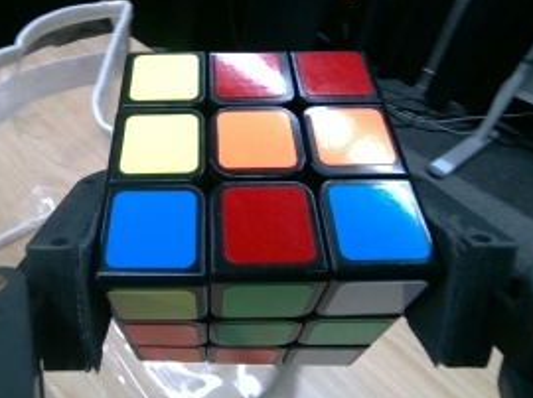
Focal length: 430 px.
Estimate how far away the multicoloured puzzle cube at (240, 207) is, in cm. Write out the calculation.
Actual size ≈ 5.6 cm
Opposite edges: (105, 207), (419, 207)
Size in the image = 419 - 105 = 314 px
Distance from the camera = focal length · actual size / size in the image = 430 · 5.6 / 314 = 7.7 cm
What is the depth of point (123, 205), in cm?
7.6
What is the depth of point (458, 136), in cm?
177.4
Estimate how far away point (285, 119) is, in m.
0.087
